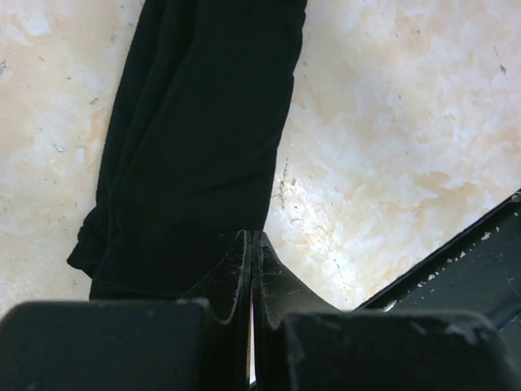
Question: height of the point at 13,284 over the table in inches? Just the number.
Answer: 0.0

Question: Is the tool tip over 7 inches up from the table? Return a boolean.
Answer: false

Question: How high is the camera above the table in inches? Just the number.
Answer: 8.4

